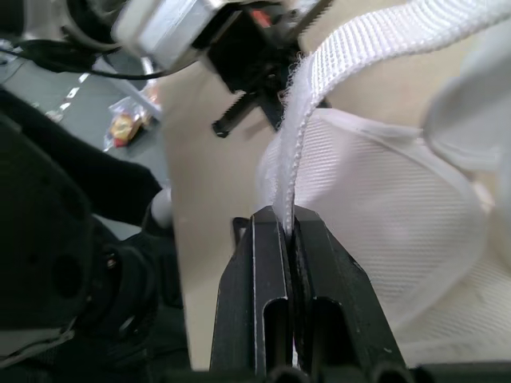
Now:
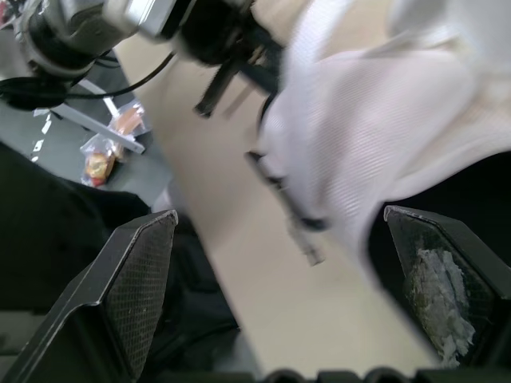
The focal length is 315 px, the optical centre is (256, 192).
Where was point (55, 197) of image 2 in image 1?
[44, 190]
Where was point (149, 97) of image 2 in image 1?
[172, 94]
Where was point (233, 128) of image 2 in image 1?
[246, 158]
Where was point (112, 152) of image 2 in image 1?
[140, 117]
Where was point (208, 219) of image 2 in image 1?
[196, 251]
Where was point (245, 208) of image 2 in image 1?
hidden
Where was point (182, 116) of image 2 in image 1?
[199, 126]
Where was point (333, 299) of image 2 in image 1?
out of view
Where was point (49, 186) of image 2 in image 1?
[40, 176]
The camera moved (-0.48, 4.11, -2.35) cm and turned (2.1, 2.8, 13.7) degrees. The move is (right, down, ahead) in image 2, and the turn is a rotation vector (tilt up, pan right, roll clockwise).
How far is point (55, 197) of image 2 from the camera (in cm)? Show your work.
In image 1: (44, 190)
Lens distortion: small
Corrected for the turn = (44, 190) rotated by (-2.1, -2.8, -13.7) degrees = (27, 256)
Parallax in y = 256 - 197 = 59 px
Pixels from centre = 256 - 192 = 64 px
Depth = (focal length × move down - pixels from centre × move ahead) / parallax = (315 × 4.11 - 64 × (-2.35)) / 59 = (1294.65 - (-150.4)) / 59 = 1445.05 / 59 = 24.5 cm
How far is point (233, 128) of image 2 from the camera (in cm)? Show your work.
In image 1: (246, 158)
Lens distortion: small
Corrected for the turn = (246, 158) rotated by (-2.1, -2.8, -13.7) degrees = (224, 175)
Parallax in y = 175 - 128 = 47 px
Pixels from centre = 175 - 192 = -17 px
Depth = (focal length × move down - pixels from centre × move ahead) / parallax = (315 × 4.11 - (-17) × (-2.35)) / 47 = (1294.65 - 39.95) / 47 = 1254.7 / 47 = 26.7 cm
